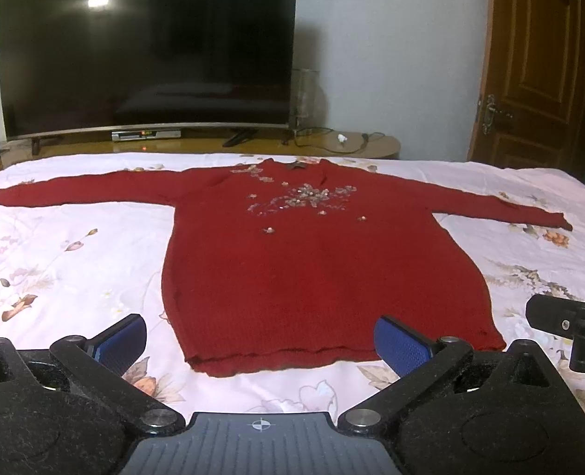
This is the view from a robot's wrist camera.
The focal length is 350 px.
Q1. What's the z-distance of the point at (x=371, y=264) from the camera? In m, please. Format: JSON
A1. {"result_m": 0.455}

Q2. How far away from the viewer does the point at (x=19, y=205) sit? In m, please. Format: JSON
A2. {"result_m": 0.504}

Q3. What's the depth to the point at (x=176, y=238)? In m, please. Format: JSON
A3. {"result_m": 0.474}

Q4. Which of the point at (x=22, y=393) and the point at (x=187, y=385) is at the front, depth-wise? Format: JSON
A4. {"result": "point at (x=22, y=393)"}

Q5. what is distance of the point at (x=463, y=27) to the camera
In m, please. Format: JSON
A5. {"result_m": 1.304}

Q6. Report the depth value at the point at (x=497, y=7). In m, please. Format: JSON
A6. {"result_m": 1.142}

